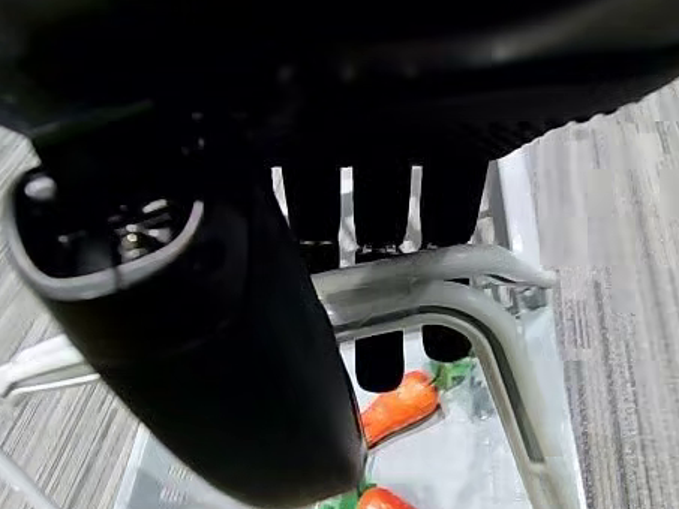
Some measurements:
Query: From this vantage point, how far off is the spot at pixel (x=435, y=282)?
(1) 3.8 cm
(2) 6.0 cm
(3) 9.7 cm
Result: 3
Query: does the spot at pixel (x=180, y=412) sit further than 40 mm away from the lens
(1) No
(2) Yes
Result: 2
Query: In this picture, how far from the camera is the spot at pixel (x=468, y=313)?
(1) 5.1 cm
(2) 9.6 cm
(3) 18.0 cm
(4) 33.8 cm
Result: 2
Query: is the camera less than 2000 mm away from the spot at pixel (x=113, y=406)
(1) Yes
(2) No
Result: 1
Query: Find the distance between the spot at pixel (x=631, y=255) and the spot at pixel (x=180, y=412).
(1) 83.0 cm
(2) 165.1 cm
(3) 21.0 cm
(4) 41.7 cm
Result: 1
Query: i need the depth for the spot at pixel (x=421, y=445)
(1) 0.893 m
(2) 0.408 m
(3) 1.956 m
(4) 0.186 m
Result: 2
